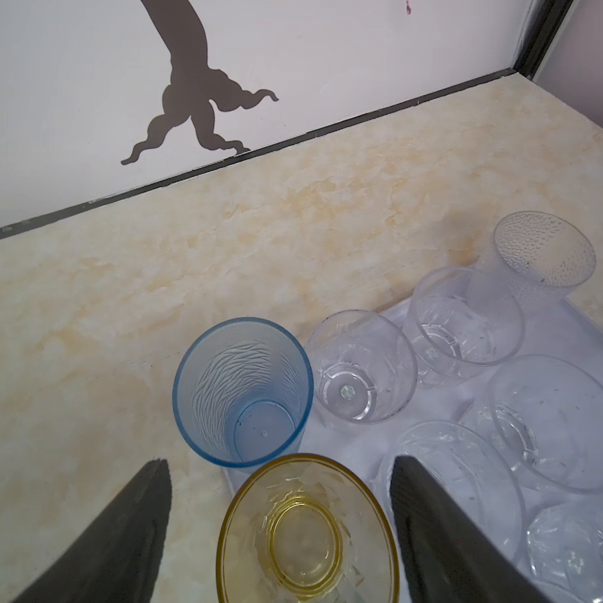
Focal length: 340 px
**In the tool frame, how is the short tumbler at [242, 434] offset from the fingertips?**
left by 29 mm; down by 166 mm; forward by 161 mm

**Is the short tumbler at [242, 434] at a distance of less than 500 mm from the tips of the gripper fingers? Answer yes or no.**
yes

